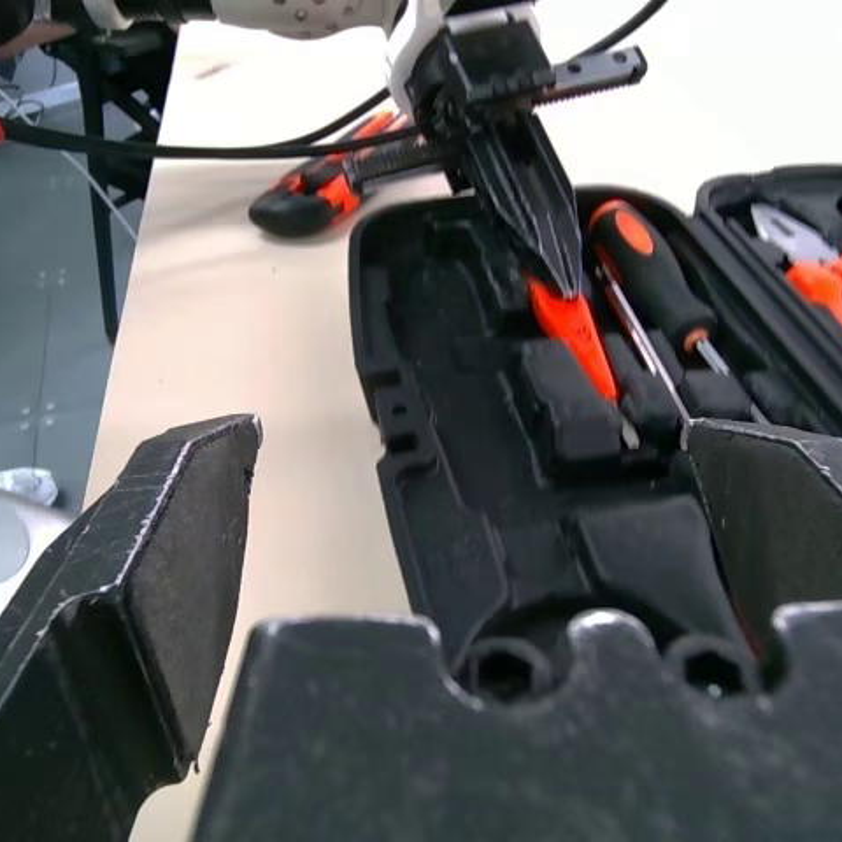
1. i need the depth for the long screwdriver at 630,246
Estimated at 26.9 cm.
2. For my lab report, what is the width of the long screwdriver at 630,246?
About 2.1 cm.
